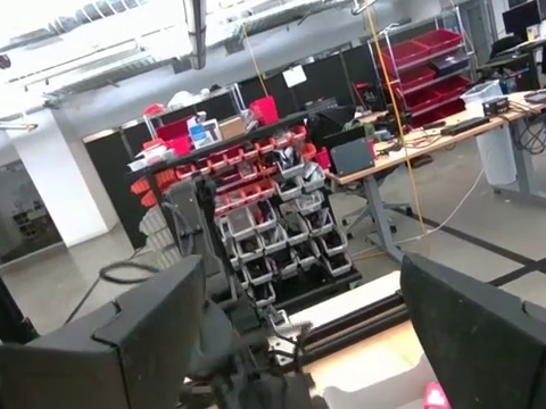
The distance from the camera to the surface at x=443, y=211 is 11 ft.
The surface at x=320, y=239 appears at a camera distance of 8 ft.
The distance between the lens and the surface at x=414, y=153 is 7 ft.
